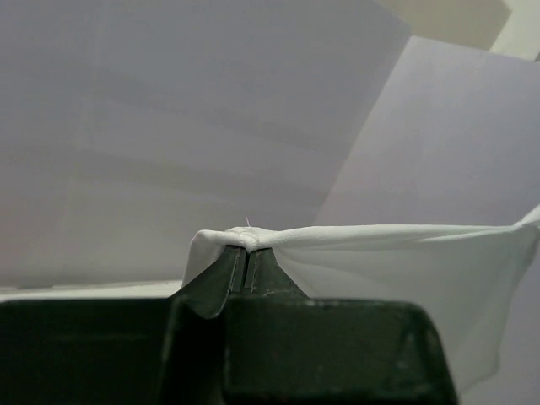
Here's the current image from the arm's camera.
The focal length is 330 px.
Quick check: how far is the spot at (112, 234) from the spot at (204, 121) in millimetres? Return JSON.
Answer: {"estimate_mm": 384}
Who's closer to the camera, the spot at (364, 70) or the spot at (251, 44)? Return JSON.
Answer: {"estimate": "spot at (251, 44)"}
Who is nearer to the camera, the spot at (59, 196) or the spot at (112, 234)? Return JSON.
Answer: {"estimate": "spot at (59, 196)"}
